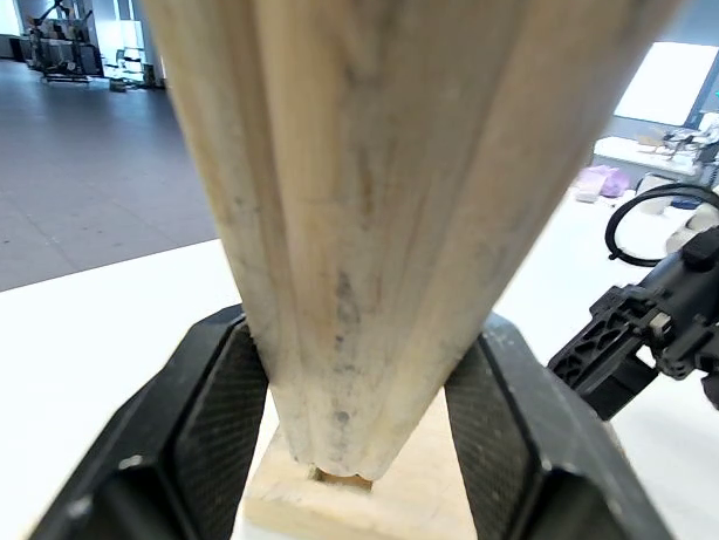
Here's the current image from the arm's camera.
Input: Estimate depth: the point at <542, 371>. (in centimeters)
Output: Estimated at 5.9 cm.
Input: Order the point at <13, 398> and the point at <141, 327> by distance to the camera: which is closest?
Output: The point at <13, 398> is nearer the lens.
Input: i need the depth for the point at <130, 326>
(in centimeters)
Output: The camera is 32.6 cm from the point at <130, 326>.
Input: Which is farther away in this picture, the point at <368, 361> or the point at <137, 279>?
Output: the point at <137, 279>
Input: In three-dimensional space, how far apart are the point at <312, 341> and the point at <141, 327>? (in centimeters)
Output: approx 32.7 cm
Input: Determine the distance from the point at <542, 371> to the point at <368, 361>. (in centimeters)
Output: roughly 3.1 cm
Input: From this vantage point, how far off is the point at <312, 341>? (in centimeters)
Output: 6.5 cm or so.
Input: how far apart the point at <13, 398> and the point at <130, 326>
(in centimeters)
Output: Around 9.6 cm.
